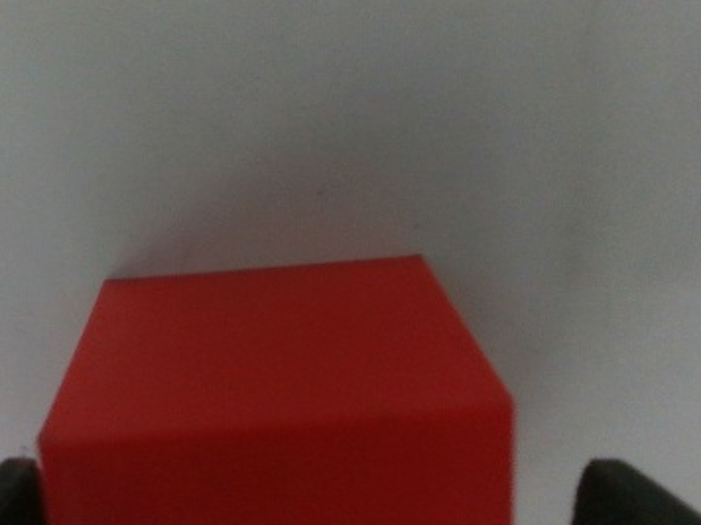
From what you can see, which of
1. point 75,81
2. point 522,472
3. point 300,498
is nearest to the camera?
point 300,498

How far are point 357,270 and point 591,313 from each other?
0.124 feet

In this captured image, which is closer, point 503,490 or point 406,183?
point 503,490

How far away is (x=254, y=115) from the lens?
12.6 centimetres

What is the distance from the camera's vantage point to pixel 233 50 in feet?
0.405

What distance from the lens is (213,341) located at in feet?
0.353

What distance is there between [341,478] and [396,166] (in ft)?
0.177

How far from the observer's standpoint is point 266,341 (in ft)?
0.353

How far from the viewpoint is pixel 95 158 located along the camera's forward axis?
12.5cm

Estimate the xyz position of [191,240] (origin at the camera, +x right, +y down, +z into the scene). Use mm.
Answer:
(-23, -3, 130)

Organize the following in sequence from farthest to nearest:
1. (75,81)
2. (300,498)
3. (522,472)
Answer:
(522,472) → (75,81) → (300,498)

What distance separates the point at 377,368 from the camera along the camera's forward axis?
0.332 feet

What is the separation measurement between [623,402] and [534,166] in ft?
0.137

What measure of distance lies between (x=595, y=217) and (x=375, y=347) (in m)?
0.048

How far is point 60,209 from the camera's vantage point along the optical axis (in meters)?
0.126

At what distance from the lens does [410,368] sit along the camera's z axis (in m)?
0.102

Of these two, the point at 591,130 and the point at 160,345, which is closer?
the point at 160,345

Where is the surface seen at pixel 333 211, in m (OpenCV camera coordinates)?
(-0.002, -0.007, 0.131)

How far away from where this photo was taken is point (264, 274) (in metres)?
0.130

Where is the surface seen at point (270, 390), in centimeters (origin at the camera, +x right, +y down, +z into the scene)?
(-0.9, 1.4, 9.6)

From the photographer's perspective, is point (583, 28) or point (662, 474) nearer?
point (583, 28)

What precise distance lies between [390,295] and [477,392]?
2.6 cm

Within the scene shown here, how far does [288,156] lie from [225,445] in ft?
0.173
